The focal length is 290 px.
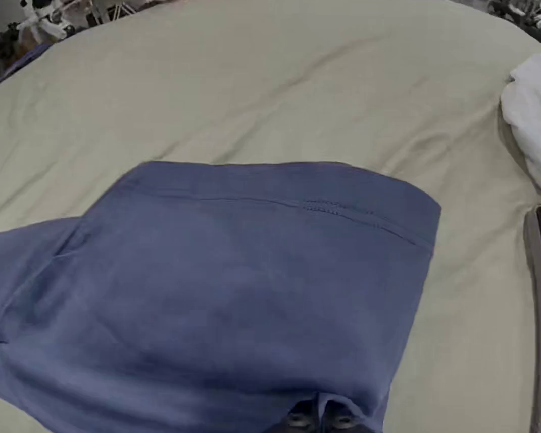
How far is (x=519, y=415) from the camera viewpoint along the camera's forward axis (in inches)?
2.97

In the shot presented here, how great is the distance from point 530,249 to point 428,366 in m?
0.11

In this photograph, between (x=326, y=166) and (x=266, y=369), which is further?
(x=326, y=166)

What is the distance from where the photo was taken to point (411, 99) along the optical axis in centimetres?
22.2

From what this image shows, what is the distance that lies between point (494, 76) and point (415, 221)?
0.30m

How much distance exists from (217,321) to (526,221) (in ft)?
0.66

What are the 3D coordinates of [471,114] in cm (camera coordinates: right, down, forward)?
(17.0, -10.1, 20.6)

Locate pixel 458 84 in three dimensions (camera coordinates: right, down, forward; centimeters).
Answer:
(18.5, -15.1, 24.2)

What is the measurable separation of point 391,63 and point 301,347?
29.6 centimetres

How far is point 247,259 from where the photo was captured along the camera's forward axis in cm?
14.0

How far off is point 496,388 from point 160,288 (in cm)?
17.9

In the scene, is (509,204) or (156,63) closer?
(509,204)

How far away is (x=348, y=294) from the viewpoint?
120 mm

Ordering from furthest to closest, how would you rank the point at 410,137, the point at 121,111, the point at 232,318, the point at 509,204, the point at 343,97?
the point at 121,111 > the point at 343,97 > the point at 410,137 > the point at 509,204 > the point at 232,318

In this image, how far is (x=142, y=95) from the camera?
29.1 centimetres

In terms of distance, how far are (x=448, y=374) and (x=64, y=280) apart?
8.55 inches

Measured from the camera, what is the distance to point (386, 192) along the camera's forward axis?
0.15 meters

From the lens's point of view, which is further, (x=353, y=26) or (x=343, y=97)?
(x=353, y=26)

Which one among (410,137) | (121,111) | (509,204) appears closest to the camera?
(509,204)

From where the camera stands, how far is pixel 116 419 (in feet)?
0.33

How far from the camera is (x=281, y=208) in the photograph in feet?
0.50

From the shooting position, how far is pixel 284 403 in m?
0.10

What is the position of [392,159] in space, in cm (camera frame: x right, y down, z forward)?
(8.0, -4.1, 18.0)
